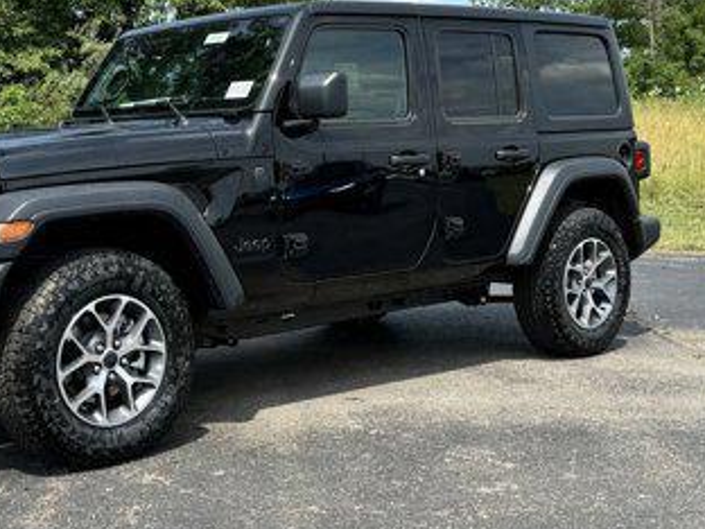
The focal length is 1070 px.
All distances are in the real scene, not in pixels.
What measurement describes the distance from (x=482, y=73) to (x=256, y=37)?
1402 mm

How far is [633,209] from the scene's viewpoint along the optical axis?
679cm

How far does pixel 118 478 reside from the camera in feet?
13.6

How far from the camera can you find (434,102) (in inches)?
221

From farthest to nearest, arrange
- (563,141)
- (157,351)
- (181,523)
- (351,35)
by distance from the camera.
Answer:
1. (563,141)
2. (351,35)
3. (157,351)
4. (181,523)

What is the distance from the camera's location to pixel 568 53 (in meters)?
6.49

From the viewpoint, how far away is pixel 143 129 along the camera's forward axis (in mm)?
4639

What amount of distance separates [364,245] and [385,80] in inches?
34.3

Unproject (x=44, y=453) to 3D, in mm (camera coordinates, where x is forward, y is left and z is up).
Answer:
(4108, 1196, -731)

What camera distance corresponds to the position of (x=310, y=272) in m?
5.00

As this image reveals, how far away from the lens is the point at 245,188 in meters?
4.70

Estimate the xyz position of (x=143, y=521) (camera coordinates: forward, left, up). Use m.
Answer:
(3.69, 0.72, -0.88)

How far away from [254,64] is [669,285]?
18.0 ft

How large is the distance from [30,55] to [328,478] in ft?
80.6

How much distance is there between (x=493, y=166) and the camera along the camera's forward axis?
19.1ft

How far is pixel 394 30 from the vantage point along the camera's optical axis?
5503 mm

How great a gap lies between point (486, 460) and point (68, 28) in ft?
86.3

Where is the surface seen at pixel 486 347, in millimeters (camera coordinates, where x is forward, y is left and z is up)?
(6778, -824, -507)

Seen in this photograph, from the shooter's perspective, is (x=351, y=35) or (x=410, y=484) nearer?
(x=410, y=484)

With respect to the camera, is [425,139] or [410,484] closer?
[410,484]

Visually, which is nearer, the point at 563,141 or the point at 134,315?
the point at 134,315

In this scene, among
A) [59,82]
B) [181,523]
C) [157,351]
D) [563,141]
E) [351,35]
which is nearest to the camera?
[181,523]

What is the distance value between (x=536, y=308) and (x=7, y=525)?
3.41 metres
